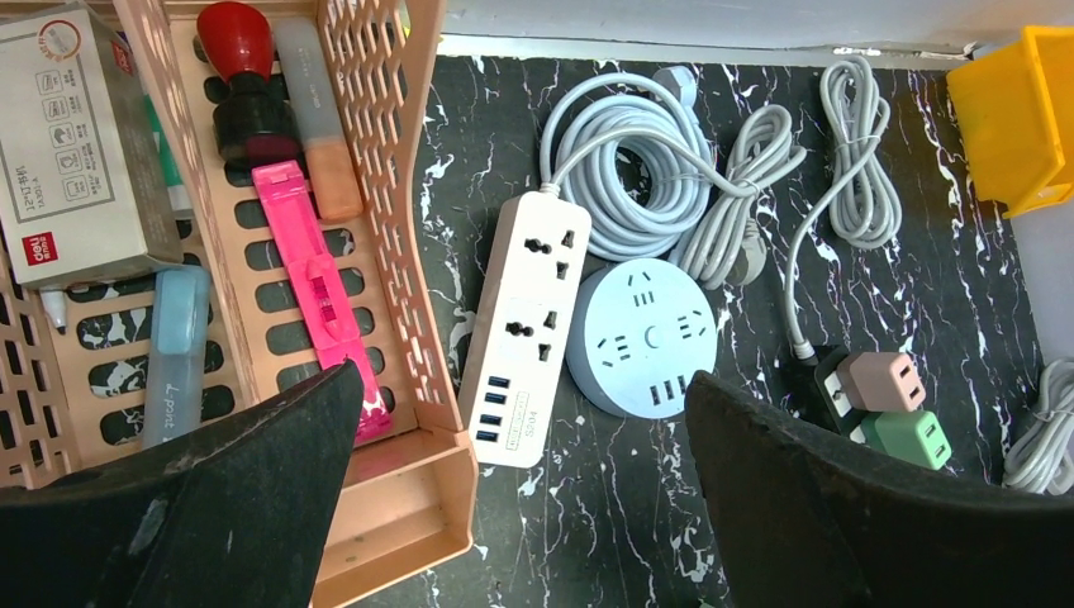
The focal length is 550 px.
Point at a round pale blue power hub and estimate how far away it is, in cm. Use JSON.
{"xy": [642, 326], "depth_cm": 36.4}
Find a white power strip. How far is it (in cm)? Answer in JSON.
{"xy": [542, 227], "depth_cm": 32.1}
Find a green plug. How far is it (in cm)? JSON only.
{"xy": [904, 433], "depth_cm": 40.3}
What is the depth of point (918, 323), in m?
0.531
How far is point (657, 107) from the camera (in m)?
0.387
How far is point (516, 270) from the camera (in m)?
0.315
